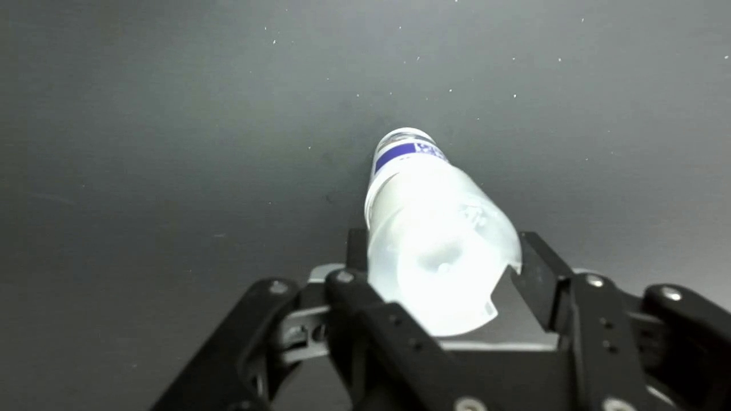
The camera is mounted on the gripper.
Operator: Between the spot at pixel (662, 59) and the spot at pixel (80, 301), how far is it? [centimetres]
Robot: about 60.9 cm
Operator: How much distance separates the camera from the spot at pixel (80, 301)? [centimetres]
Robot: about 44.9 cm
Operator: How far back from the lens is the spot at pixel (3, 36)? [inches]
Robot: about 14.6 in
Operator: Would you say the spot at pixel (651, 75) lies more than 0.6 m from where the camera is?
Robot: no
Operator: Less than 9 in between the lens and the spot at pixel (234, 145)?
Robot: no
